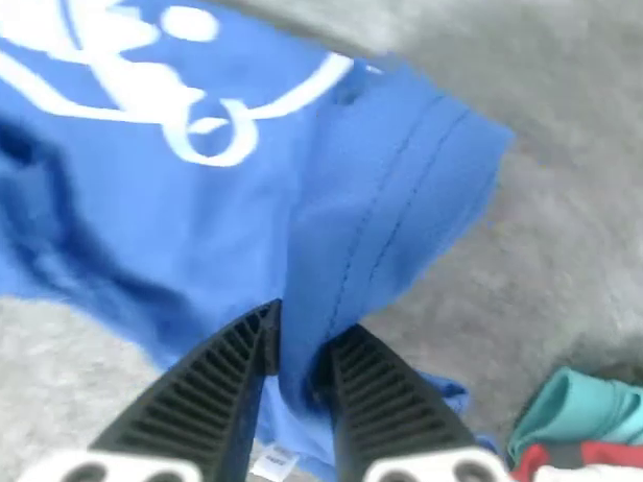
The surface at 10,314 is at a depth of twenty-one centimetres.
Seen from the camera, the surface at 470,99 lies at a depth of seventeen centimetres.
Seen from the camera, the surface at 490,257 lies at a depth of nineteen centimetres.
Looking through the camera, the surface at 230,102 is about sixteen centimetres away.
